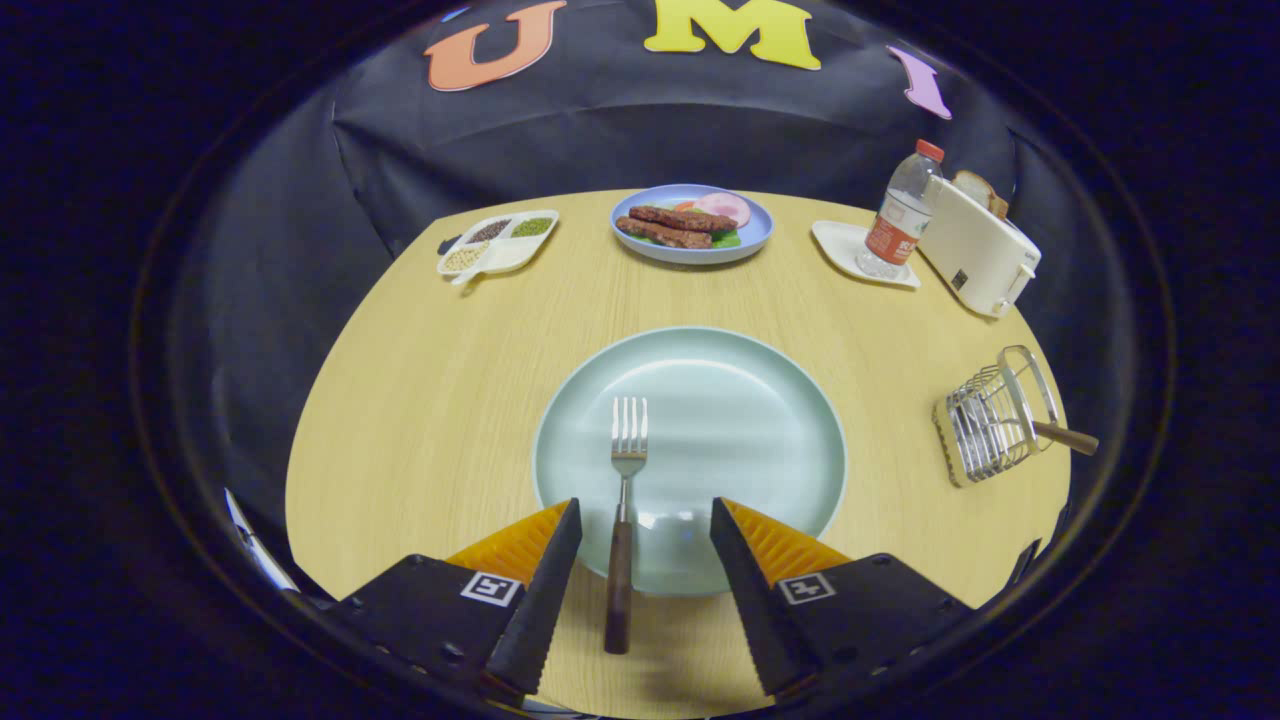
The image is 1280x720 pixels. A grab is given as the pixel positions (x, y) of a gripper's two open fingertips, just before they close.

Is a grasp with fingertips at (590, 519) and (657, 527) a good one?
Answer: Yes

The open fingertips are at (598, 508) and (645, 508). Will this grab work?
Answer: Yes

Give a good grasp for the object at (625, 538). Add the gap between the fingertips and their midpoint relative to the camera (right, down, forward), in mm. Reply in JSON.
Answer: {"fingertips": [[598, 514], [648, 516]], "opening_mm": 31, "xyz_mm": [-16, 104, 178]}

